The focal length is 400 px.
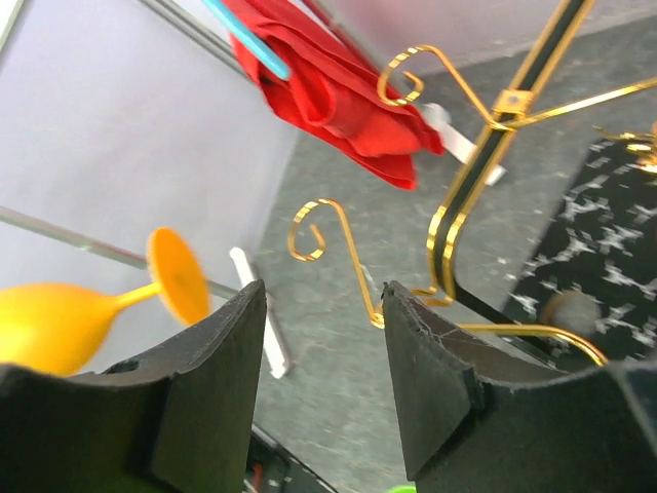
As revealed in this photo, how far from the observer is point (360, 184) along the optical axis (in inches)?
30.05

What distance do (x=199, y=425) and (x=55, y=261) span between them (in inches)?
33.37

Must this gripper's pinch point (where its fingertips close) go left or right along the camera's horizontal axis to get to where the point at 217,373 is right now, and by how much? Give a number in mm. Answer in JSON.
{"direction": "left", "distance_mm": 21}

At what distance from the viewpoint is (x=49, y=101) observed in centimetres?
72.1

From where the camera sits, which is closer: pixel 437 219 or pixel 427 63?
pixel 437 219

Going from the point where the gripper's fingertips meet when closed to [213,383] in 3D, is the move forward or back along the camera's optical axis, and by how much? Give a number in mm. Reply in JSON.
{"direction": "back", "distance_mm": 71}

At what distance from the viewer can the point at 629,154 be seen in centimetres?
43.1

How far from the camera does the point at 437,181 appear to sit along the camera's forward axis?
24.96 inches

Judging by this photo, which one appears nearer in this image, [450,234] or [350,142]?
[450,234]

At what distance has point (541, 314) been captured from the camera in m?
0.441

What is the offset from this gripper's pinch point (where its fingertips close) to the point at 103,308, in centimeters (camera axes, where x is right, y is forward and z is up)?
(-15.3, 12.3, -2.5)

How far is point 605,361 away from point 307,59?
413 millimetres

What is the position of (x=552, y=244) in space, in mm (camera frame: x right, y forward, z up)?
(258, 458, 3)

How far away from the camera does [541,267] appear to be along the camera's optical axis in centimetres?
45.8

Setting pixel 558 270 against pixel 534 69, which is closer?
pixel 534 69

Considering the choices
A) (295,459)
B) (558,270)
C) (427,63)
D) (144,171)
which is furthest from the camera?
(144,171)

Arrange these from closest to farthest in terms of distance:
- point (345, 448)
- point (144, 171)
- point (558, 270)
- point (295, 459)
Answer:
point (558, 270), point (345, 448), point (295, 459), point (144, 171)

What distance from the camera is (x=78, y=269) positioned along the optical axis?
0.783 metres

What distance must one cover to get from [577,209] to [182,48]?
825mm

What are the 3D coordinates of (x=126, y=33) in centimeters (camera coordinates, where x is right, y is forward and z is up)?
(-40.1, 78.9, 42.7)

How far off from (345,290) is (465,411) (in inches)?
25.06

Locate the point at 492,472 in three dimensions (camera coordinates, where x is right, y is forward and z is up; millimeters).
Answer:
(25, 60, -34)

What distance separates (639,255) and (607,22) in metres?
0.326

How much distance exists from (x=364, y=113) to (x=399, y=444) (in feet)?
1.385

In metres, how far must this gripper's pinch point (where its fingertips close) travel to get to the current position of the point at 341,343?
0.532

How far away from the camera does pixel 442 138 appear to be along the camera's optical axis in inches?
24.91

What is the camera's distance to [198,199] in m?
0.923
